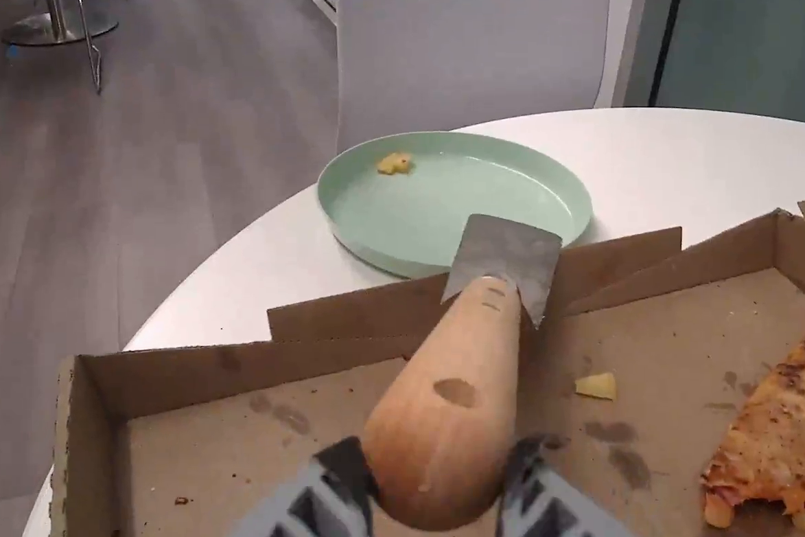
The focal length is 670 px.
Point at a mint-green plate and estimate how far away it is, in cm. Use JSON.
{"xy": [400, 221], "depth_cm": 44.7}
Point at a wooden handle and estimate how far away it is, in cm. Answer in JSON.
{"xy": [436, 439], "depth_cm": 10.3}
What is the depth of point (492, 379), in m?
0.117
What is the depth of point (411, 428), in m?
0.105
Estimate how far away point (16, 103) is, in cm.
247.5
